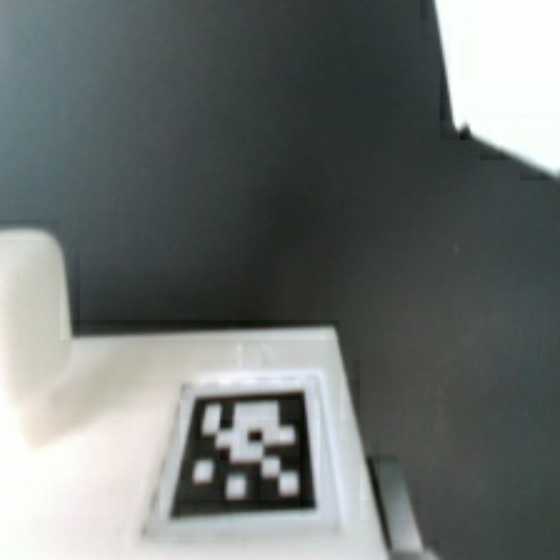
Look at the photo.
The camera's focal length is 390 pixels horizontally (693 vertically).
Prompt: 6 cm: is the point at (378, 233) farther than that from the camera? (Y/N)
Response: Y

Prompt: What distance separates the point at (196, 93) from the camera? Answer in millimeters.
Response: 109 mm

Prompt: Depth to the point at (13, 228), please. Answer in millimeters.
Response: 115 mm

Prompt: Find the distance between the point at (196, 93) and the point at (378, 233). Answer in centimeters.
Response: 6 cm

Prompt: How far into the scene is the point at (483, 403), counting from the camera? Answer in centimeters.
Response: 13 cm

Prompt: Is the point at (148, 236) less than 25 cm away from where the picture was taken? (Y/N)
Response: Y

